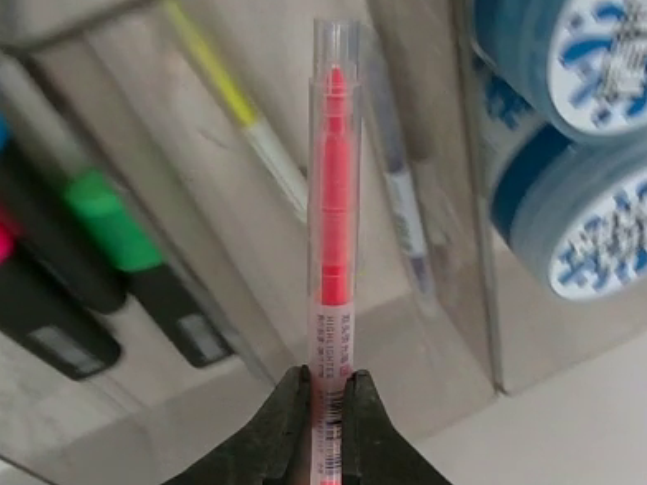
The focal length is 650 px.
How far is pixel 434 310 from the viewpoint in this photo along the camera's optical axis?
0.998ft

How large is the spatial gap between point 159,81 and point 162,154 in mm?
25

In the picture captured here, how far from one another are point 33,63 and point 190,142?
94 mm

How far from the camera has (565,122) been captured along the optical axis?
0.152m

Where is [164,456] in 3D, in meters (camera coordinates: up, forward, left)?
(-0.108, 0.322, 0.080)

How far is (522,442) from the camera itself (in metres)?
0.302

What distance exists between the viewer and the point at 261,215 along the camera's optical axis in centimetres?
23.8

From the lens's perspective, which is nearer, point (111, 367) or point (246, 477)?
point (246, 477)

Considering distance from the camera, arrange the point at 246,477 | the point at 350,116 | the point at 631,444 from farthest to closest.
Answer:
1. the point at 631,444
2. the point at 350,116
3. the point at 246,477

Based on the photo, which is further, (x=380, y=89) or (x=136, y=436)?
(x=136, y=436)

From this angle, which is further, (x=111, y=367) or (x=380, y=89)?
(x=111, y=367)

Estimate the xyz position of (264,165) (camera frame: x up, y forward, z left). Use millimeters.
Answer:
(25, 222, 19)

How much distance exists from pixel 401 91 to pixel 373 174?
38 mm

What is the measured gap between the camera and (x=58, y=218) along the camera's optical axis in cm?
18.4

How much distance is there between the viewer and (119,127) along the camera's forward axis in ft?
0.642

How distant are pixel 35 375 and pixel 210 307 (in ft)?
0.378

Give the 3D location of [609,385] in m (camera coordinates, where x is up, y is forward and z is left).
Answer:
(-0.071, 0.312, -0.143)

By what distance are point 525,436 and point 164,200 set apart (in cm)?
20.4

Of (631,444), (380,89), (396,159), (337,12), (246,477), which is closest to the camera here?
(246,477)

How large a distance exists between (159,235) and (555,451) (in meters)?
0.231

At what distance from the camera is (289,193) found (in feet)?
0.764

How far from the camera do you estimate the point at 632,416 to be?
29.9 cm

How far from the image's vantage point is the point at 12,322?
212 millimetres
